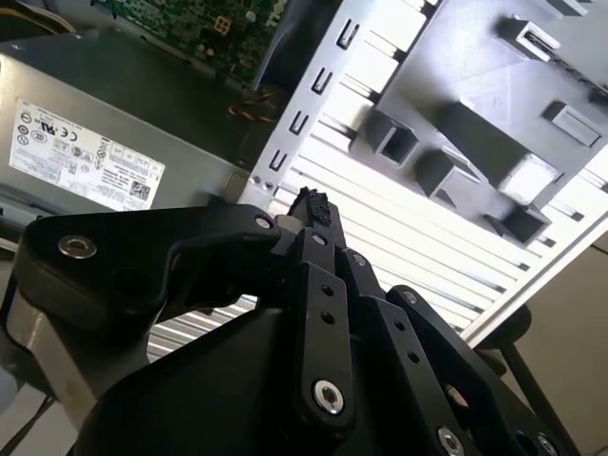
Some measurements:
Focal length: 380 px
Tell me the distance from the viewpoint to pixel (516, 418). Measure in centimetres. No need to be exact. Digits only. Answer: 8
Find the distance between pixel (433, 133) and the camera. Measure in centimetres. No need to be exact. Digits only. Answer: 35
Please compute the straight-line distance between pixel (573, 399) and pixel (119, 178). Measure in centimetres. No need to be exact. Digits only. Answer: 252
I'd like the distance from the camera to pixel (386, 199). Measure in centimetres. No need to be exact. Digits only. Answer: 40
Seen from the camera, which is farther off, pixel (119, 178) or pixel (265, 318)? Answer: pixel (119, 178)
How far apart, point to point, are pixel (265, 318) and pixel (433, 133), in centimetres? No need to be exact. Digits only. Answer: 32
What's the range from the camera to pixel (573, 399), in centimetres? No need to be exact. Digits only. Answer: 198
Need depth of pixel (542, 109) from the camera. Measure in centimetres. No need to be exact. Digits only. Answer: 34
